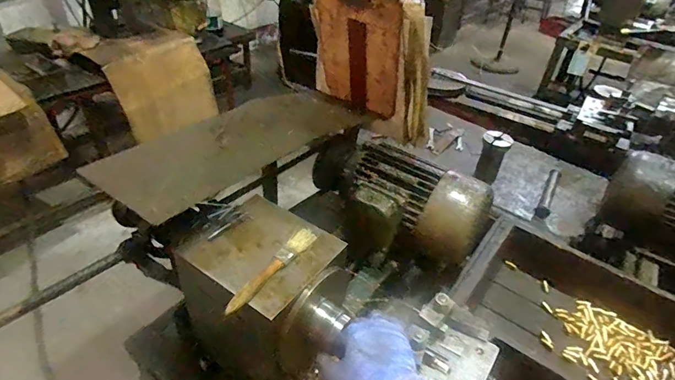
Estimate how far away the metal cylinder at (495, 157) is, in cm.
99.1
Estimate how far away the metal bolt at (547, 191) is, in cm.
96.9
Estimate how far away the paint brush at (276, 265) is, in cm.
51.3
